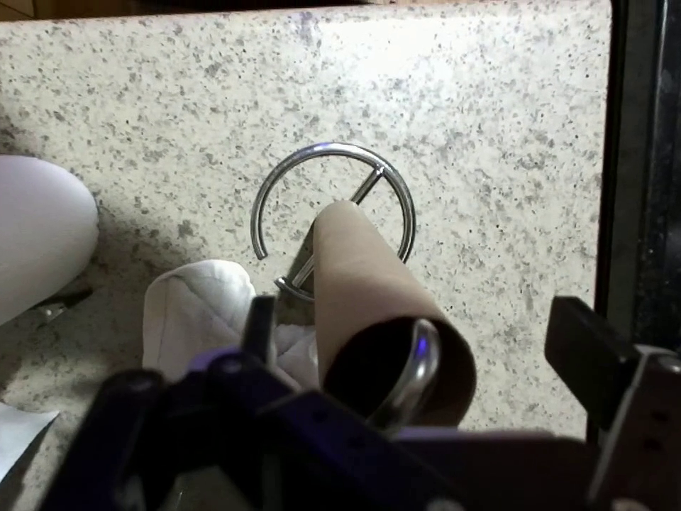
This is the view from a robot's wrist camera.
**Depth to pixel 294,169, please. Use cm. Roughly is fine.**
42 centimeters

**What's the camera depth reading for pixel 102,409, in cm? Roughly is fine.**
10 centimeters

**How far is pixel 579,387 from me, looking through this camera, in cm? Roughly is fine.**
15 centimeters

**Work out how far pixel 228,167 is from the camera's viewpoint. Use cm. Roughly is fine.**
41 centimeters

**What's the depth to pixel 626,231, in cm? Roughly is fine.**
41 centimeters

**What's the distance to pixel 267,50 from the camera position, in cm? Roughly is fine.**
40 centimeters

